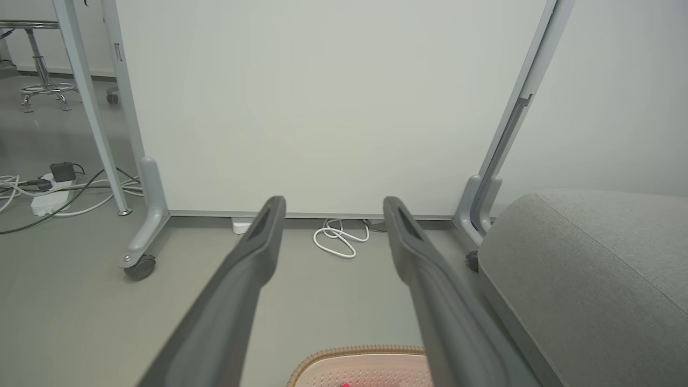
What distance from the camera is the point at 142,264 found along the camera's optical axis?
0.619 meters

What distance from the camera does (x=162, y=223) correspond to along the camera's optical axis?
0.719 meters

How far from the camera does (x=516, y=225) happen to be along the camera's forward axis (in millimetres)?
558

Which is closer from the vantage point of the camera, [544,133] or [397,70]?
[397,70]

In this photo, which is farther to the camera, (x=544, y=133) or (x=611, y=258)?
(x=544, y=133)

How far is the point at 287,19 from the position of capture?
557 mm

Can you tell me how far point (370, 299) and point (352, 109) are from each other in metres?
0.489

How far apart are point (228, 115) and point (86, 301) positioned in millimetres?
528

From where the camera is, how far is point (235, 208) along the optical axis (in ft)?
2.549

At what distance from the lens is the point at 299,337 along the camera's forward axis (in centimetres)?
55.9

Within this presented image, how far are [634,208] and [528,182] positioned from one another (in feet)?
1.339

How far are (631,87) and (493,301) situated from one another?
76.6 cm

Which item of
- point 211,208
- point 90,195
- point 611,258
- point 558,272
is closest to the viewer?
point 611,258

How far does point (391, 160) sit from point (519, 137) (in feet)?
1.306

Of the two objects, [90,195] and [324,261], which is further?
[90,195]

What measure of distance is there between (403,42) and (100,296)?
91.3cm

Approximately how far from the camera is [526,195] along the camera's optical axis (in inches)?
23.01

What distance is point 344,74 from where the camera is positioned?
0.632m

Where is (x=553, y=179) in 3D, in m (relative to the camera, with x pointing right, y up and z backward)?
(0.717, 0.019, -0.888)

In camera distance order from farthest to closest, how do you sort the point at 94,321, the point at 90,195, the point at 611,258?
the point at 90,195 → the point at 94,321 → the point at 611,258

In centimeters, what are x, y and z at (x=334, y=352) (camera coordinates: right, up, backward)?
(-1.5, -24.9, -38.7)

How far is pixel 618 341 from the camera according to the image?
342 mm

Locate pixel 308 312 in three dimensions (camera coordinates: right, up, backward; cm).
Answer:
(-8.4, -29.9, -61.3)
